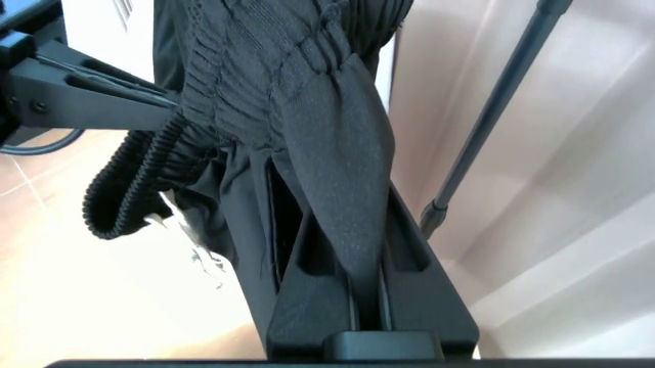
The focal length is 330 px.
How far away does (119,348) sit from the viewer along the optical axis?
1.109 meters

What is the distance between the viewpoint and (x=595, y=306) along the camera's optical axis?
695mm

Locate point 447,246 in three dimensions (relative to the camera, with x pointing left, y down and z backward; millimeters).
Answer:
(-369, 192, -987)

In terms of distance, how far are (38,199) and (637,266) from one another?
6.587ft

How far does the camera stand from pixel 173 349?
1.123 metres

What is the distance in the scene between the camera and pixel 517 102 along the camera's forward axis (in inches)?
20.41

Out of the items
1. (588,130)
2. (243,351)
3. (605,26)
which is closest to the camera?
(605,26)

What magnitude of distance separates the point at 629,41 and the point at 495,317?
84.3 centimetres

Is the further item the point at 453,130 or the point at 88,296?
the point at 88,296

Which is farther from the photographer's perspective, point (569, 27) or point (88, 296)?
point (88, 296)

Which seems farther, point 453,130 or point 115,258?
point 115,258

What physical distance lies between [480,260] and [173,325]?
1.047 meters

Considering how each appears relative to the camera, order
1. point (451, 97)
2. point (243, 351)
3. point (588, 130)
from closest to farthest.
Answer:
point (588, 130) < point (451, 97) < point (243, 351)

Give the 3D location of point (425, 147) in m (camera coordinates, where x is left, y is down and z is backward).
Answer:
(-0.246, -0.086, -0.808)

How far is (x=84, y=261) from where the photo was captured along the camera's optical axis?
1.284 m

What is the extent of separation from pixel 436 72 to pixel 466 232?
478 millimetres

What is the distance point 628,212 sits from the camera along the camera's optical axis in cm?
52.3

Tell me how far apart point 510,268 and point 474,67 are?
52.0 cm

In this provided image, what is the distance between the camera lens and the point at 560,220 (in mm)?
628

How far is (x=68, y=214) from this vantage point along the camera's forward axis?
1409mm

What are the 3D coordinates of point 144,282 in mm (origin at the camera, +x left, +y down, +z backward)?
(685, 382, -1254)

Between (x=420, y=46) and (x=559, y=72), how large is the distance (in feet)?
0.729

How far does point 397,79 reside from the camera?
651mm
